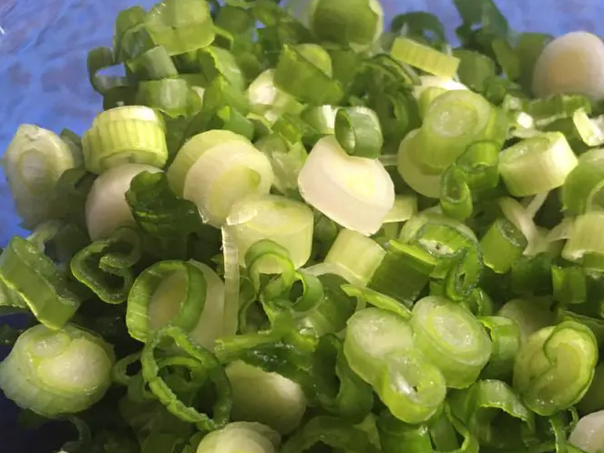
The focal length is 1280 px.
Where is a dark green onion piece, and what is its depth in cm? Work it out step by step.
Location: (196, 365)
Opposite edges: (150, 335), (225, 423)
Apparent size = √((225 − 150)² + (423 − 335)²) = 116 px
Real size ≈ 1.4 cm
Distance = focal length × real size ÷ apparent size = 1280 × 1.4 ÷ 116 = 15.4 cm
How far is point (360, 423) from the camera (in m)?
0.15
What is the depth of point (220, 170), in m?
0.17
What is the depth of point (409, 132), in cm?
18.3
